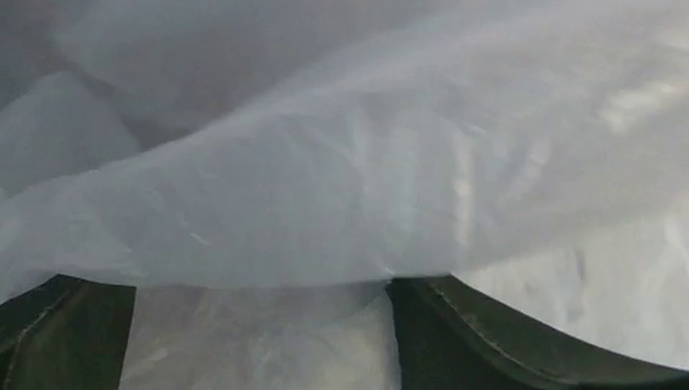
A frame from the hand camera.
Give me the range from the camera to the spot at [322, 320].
12.8 centimetres
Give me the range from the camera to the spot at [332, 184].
11.4 centimetres
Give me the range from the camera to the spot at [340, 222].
11.5 centimetres
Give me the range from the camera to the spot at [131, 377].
12.6 centimetres
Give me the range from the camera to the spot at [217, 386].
12.6 centimetres
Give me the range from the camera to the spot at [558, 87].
12.8 centimetres
